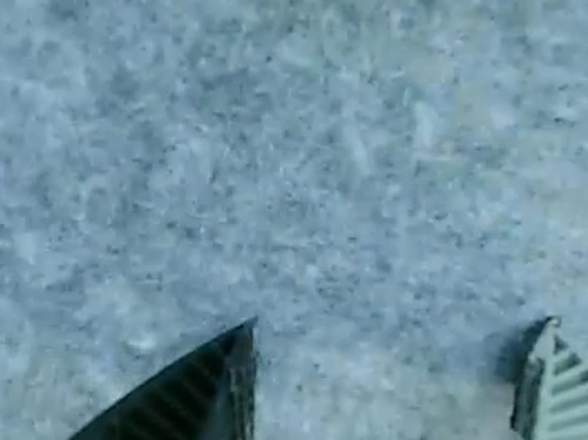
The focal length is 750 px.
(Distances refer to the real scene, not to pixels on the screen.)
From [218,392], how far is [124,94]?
53mm

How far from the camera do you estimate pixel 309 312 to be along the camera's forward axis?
0.136 metres

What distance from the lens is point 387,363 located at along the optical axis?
13.7 centimetres

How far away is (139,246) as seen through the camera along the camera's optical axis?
0.135 m

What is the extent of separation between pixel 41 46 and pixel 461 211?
77 mm

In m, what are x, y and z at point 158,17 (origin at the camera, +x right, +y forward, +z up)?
(-0.022, 0.126, 0.033)

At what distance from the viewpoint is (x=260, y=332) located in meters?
0.137

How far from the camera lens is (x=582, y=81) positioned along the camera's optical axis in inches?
4.91

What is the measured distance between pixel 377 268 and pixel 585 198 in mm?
37

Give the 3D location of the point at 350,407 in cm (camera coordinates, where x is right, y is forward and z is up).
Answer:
(1.1, 13.9, -3.5)

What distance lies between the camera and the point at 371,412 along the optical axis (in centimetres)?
13.9

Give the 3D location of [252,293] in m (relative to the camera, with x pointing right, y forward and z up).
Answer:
(-0.008, 0.136, -0.013)

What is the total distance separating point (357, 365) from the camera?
138 mm

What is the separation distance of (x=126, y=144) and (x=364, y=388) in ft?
0.201

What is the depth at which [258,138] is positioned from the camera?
0.426ft

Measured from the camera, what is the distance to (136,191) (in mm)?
133

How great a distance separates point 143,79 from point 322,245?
4.2 centimetres
